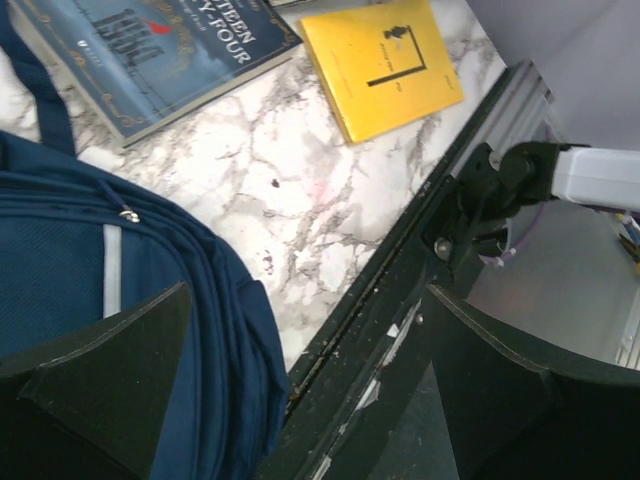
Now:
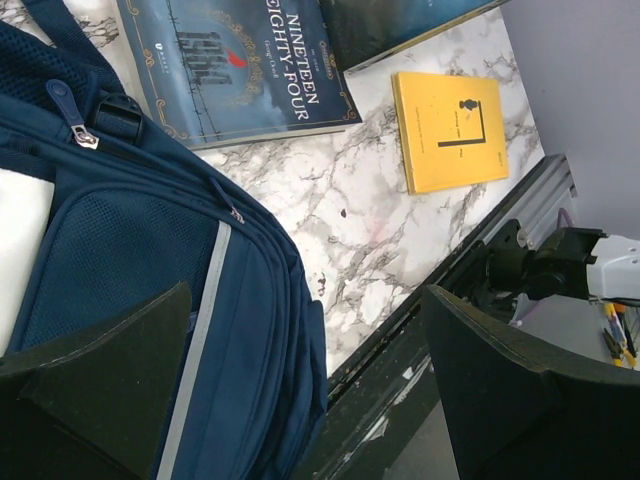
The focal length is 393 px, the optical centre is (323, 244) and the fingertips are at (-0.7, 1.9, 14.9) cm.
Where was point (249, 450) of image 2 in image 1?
[212, 447]
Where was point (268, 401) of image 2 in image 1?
[218, 394]
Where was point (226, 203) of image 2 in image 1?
[118, 204]
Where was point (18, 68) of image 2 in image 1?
out of view
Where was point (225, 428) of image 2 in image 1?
[170, 432]
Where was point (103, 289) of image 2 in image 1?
out of view
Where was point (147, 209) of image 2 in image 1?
[18, 233]
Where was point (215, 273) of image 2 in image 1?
[113, 279]
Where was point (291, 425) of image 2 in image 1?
[245, 413]
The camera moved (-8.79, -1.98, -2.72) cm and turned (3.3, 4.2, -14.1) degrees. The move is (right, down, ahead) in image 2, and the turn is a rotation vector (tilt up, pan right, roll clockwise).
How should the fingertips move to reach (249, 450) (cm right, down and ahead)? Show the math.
Same point in image 1: (212, 447)
Lens distortion: small
Corrected for the turn = (212, 447) rotated by (-3.3, -4.2, 14.1) degrees = (124, 444)
Disparity in x = 124 − 249 = -125 px
Pixels from centre = 124 − 323 = -199 px
Depth = (focal length × move right − pixels from centre × move ahead) ÷ disparity = (393 × (-8.79) − (-199) × (-2.72)) ÷ (-125) = (-3454.47 − 541.28) ÷ (-125) = -3995.75 ÷ (-125) = 32.0 cm
Right of the camera = (x − centre x) × depth ÷ focal length = (249 − 323) × 32.0 ÷ 393 = -6.0 cm
Down from the camera = (y − centre y) × depth ÷ focal length = (450 − 244) × 32.0 ÷ 393 = 16.8 cm
From the fingertips = (right, down, depth) − fingertips = (-6.0, 16.8, 32.0) − (-0.7, 1.9, 14.9) = (-5.3, 14.9, 17.1) cm
If I closed now, would that point be between the fingertips? no
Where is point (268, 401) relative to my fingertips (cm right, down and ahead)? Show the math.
Same point in image 1: (218, 394)
Lens distortion: small
Corrected for the turn = (218, 394) rotated by (-3.3, -4.2, 14.1) degrees = (146, 389)
Disparity in x = 146 − 268 = -122 px
Pixels from centre = 146 − 323 = -177 px
Depth = (focal length × move right − pixels from centre × move ahead) ÷ disparity = (393 × (-8.79) − (-177) × (-2.72)) ÷ (-122) = (-3454.47 − 481.44) ÷ (-122) = -3935.91 ÷ (-122) = 32.3 cm
Right of the camera = (x − centre x) × depth ÷ focal length = (268 − 323) × 32.3 ÷ 393 = -4.5 cm
Down from the camera = (y − centre y) × depth ÷ focal length = (401 − 244) × 32.3 ÷ 393 = 12.9 cm
From the fingertips = (right, down, depth) − fingertips = (-4.5, 12.9, 32.3) − (-0.7, 1.9, 14.9) = (-3.8, 11.0, 17.4) cm
If I closed now, would that point be between the fingertips? no
